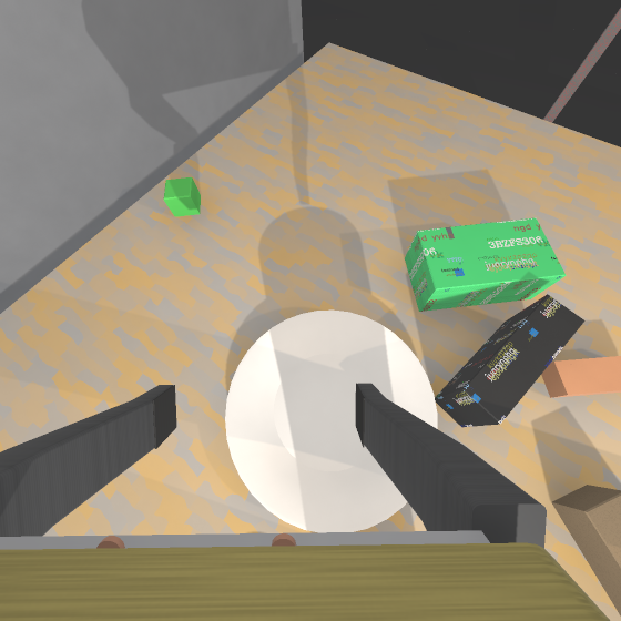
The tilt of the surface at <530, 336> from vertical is 90°.
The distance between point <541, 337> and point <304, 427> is 7.7 in.
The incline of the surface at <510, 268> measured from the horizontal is 0°.
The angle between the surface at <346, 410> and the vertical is 90°.
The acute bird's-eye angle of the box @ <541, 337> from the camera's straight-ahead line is 53°.
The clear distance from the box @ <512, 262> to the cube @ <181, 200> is 9.6 in.
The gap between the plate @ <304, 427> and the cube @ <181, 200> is 7.2 in.
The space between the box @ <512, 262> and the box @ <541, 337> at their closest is 0.8 in.
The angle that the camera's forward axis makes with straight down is 24°.
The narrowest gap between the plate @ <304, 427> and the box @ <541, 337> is 0.2 in.
